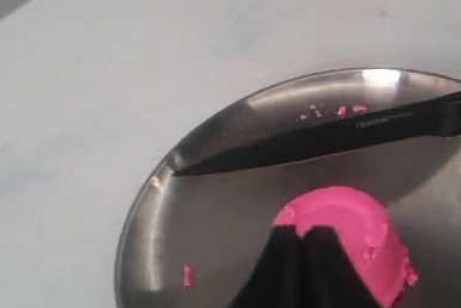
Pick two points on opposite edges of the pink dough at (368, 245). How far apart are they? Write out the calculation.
Physical size: about 7.5 cm
Opposite edges: (302, 195), (417, 282)
Size in the image = sqrt((417 - 302)^2 + (282 - 195)^2) = 144 px
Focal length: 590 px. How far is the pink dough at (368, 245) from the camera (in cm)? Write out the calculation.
Distance = focal length * physical size / size in the image = 590 * 7.5 / 144 = 30.7 cm
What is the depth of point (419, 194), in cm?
35.6
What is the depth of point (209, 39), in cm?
54.0
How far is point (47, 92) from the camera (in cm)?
51.9
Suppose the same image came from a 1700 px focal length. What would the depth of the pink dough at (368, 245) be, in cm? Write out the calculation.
Distance = focal length * physical size / size in the image = 1700 * 7.5 / 144 = 88.5 cm
